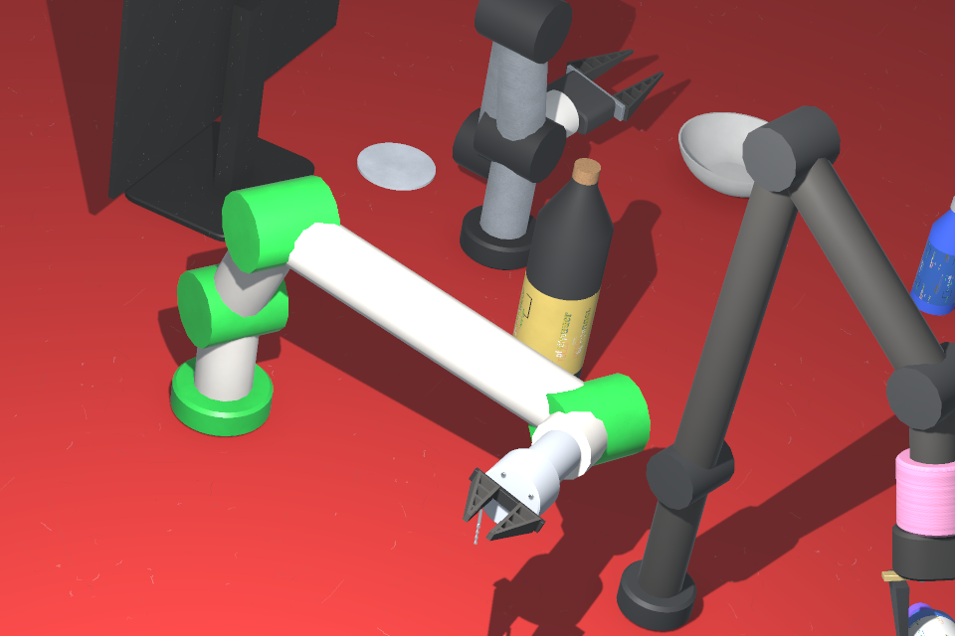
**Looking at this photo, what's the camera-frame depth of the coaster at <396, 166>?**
Somewhere near 327 cm.

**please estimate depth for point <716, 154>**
Its depth is about 341 cm.

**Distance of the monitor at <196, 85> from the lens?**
Roughly 300 cm.

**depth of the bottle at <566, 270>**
It's 281 cm away.

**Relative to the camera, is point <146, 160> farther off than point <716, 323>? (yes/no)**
yes

